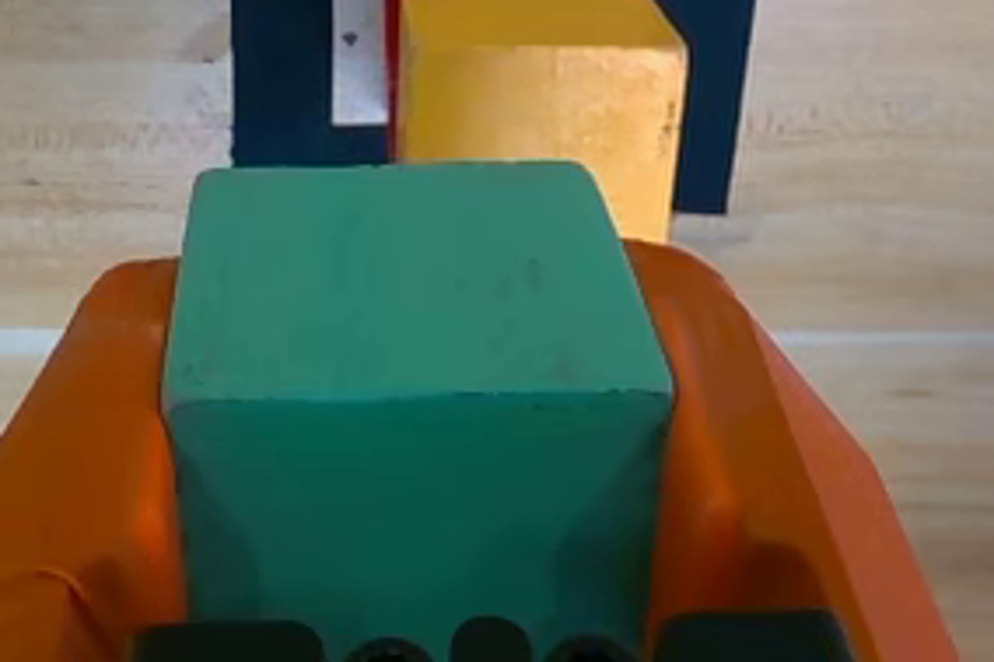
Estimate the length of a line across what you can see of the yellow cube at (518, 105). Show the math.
Real size ≈ 3.9 cm
Opposite edges: (401, 102), (681, 111)
Size in the image = sqrt((681 - 401)^2 + (111 - 102)^2) = 280 px
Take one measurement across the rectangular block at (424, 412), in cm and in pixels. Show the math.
Real size ≈ 4.1 cm
Opposite edges: (166, 418), (670, 407)
Size in the image = sqrt((670 - 166)^2 + (418 - 407)^2) = 504 px
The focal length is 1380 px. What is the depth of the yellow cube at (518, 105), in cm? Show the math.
Distance from the camera = focal length * real size / size in the image = 1380 * 3.9 / 280 = 19.2 cm
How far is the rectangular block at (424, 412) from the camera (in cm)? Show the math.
Distance from the camera = focal length * real size / size in the image = 1380 * 4.1 / 504 = 11.2 cm
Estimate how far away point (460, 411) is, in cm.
11.4
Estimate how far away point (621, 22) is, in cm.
19.9
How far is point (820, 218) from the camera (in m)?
0.285
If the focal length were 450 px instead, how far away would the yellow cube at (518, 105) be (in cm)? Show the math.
Distance from the camera = focal length * real size / size in the image = 450 * 3.9 / 280 = 6.3 cm
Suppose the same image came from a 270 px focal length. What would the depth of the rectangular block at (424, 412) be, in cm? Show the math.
Distance from the camera = focal length * real size / size in the image = 270 * 4.1 / 504 = 2.2 cm
